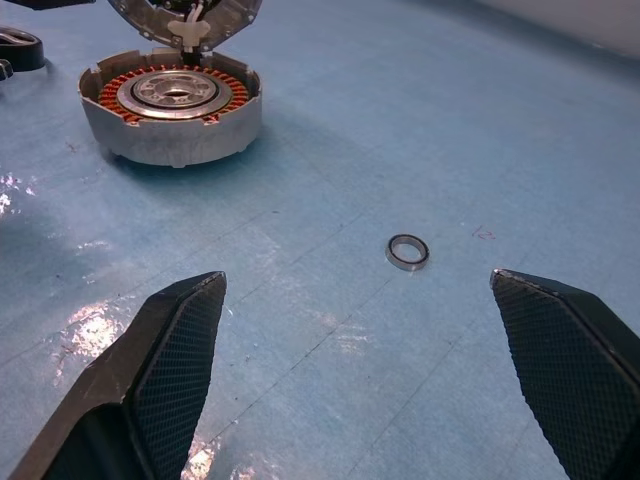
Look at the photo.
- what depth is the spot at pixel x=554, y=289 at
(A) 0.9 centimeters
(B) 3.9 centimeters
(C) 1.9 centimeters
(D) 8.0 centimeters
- (D) 8.0 centimeters
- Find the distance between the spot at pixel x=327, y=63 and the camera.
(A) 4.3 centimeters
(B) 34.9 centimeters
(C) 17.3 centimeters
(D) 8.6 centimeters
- (B) 34.9 centimeters
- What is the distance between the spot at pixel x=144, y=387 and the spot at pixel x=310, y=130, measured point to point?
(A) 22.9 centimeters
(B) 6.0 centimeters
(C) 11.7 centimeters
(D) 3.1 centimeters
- (A) 22.9 centimeters
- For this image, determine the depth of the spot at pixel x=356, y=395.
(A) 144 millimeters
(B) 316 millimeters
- (A) 144 millimeters
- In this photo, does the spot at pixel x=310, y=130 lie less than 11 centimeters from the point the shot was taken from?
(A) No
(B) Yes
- (A) No
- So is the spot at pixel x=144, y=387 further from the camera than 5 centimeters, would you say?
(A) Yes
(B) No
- (A) Yes
